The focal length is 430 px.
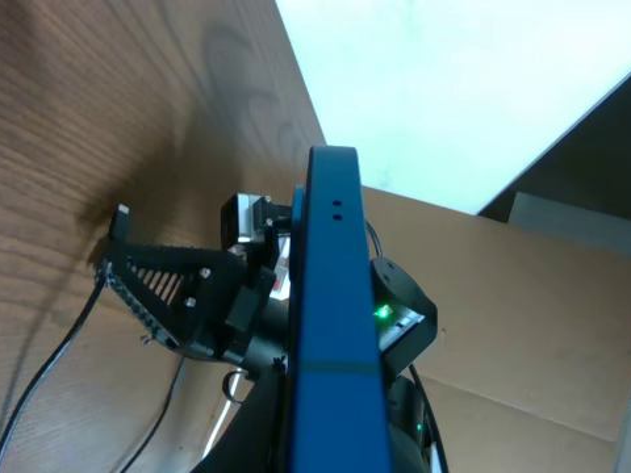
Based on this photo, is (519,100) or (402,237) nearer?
(519,100)

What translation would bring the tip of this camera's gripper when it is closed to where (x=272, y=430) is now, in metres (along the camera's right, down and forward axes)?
(-0.006, -0.003, -0.027)

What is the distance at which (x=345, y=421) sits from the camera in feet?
0.203

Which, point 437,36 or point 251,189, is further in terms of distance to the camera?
point 251,189

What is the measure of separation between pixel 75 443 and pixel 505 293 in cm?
90.6

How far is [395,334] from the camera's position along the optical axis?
29.9 cm

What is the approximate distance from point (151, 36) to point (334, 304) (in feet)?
0.919

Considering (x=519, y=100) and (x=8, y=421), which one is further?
(x=519, y=100)

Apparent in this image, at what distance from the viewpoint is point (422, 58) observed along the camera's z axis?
47.8cm

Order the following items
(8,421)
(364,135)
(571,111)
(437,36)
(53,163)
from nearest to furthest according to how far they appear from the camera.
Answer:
(53,163), (8,421), (437,36), (571,111), (364,135)

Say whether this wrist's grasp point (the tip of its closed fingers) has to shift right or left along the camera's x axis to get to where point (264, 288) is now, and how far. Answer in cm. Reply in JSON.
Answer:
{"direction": "left", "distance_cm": 3.3}

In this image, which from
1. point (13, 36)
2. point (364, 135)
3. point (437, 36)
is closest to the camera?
point (13, 36)

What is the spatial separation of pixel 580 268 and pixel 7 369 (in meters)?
1.057

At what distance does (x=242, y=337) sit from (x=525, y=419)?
91.4 centimetres

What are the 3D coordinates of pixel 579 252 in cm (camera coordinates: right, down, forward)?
(60.0, 3.8, 96.7)

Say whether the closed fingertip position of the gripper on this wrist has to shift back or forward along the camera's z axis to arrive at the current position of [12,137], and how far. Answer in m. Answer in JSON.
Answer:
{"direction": "forward", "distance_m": 0.117}

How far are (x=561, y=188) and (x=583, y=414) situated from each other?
1.689 ft

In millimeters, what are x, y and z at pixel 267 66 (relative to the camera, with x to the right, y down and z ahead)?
(-54, -192, 481)

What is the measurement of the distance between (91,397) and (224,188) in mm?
238

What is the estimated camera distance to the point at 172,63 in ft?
1.043

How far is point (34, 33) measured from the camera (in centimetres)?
20.8

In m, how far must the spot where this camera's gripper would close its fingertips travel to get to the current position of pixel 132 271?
0.206

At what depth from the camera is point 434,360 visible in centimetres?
100.1

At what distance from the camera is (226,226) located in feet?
1.122

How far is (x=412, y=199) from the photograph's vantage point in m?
1.068

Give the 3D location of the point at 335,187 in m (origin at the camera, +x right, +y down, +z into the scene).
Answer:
(0.005, -0.012, 0.106)

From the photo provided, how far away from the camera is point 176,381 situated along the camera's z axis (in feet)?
1.628
